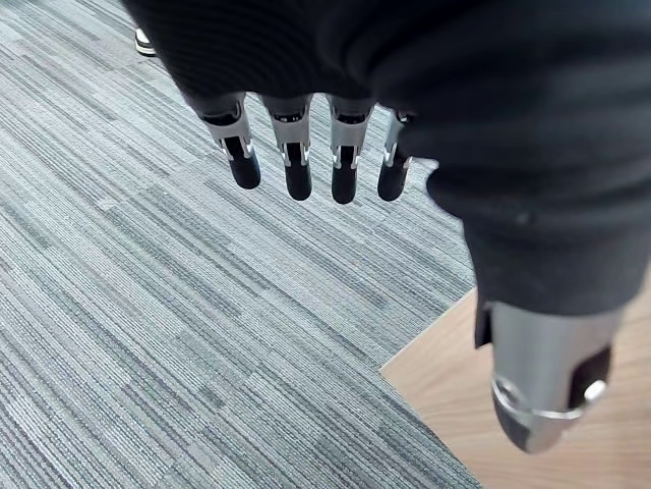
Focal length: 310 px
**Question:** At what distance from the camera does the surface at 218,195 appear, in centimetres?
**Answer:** 73.5 centimetres

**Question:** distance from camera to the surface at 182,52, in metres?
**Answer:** 0.062 metres

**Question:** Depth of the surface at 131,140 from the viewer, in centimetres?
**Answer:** 78.3 centimetres

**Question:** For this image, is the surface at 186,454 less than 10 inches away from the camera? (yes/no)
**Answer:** no

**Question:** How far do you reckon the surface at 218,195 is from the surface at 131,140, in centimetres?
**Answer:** 28.5 centimetres

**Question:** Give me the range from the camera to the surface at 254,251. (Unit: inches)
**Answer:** 26.3 inches

